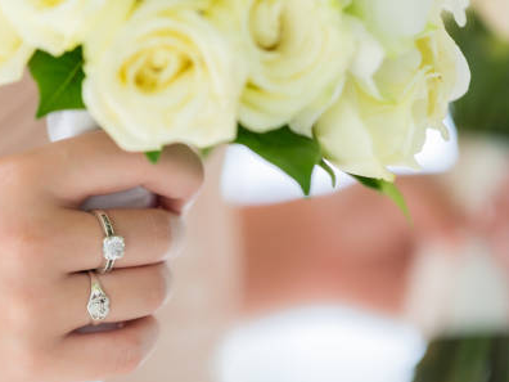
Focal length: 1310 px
point-to-point distance the point at (x=63, y=1)–the diamond ring at (x=109, y=242) - 0.09 meters
closest between the cream colored rose at (x=395, y=108) and the point at (x=216, y=259) - The cream colored rose at (x=395, y=108)
distance the cream colored rose at (x=395, y=108) to the point at (x=216, y=259) - 0.28 meters
the diamond ring at (x=109, y=242) z distance from camera - 0.44 meters
